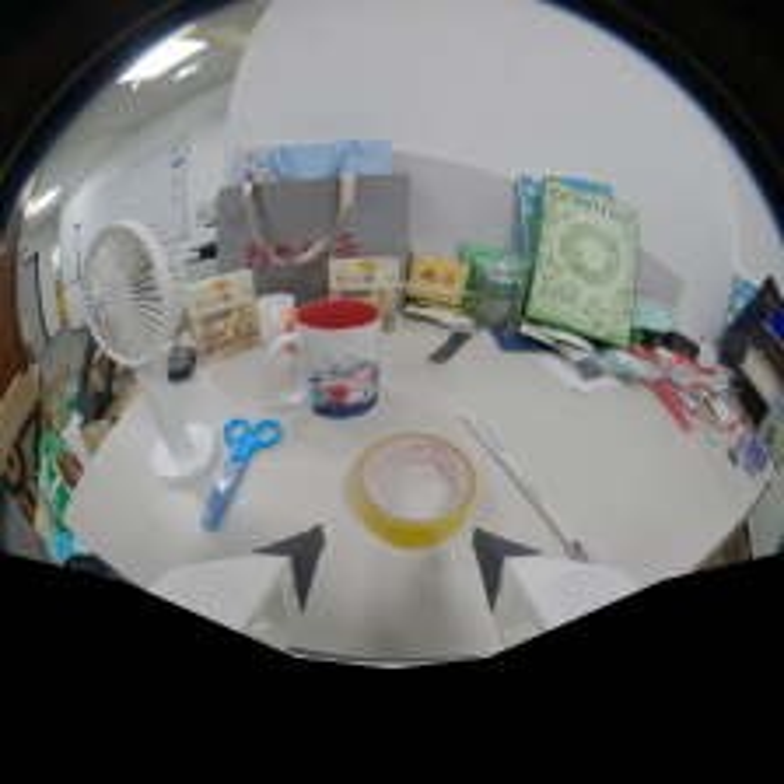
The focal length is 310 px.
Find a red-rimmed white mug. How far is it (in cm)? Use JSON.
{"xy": [334, 355], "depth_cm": 25.6}
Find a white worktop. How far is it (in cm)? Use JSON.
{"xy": [579, 446], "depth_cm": 27.3}
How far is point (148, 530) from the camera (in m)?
0.167
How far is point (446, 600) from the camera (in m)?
0.158
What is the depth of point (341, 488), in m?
0.230
